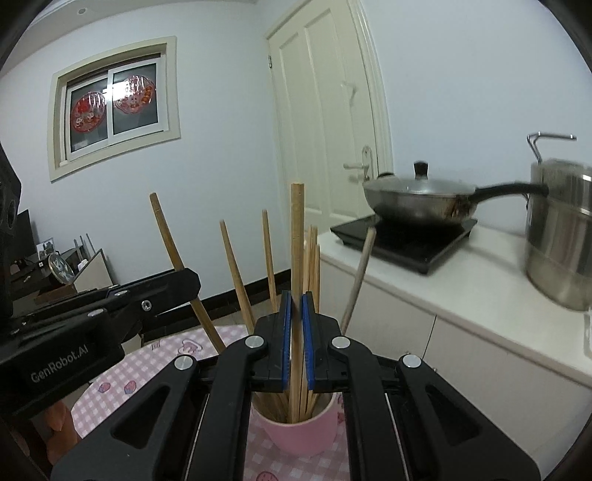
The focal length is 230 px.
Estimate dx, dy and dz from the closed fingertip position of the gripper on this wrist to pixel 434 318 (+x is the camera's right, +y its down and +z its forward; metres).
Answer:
(0.221, 0.085, 0.171)

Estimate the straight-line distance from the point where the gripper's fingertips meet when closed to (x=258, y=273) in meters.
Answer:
1.68

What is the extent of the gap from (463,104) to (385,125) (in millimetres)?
337

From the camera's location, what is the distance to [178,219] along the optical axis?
4.510ft

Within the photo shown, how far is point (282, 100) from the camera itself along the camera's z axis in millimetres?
1321

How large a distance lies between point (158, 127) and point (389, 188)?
1.50 m

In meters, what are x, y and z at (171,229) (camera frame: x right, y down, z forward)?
(-0.810, -0.076, 1.366)

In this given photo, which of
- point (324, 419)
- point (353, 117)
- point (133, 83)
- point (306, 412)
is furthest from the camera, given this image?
point (133, 83)

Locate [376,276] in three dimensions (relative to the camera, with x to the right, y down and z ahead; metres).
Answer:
(0.152, 0.065, 0.404)

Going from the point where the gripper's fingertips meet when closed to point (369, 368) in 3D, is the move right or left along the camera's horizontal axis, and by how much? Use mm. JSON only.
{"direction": "right", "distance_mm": 23}

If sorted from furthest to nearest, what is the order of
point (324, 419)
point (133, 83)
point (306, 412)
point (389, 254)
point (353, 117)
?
1. point (133, 83)
2. point (353, 117)
3. point (389, 254)
4. point (306, 412)
5. point (324, 419)

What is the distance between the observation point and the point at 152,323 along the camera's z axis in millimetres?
1411

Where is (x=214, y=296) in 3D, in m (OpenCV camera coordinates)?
(-0.602, 0.410, 1.615)

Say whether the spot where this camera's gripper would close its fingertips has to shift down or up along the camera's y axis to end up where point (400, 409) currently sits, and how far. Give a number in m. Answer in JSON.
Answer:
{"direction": "down", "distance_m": 0.017}

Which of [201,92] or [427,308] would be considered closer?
[427,308]

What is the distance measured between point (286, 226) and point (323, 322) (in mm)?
1689

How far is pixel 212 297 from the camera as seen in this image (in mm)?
1601

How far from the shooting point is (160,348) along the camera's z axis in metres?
0.35

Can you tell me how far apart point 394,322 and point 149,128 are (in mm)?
1675

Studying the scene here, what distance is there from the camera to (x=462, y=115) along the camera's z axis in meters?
0.49

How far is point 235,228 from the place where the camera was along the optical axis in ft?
5.22

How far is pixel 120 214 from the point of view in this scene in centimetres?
116.1

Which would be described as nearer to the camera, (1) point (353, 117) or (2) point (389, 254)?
(2) point (389, 254)

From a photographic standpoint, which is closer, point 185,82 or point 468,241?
point 468,241

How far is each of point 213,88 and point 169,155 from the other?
55.3cm

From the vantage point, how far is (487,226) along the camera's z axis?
543mm

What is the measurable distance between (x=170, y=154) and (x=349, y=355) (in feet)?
5.09
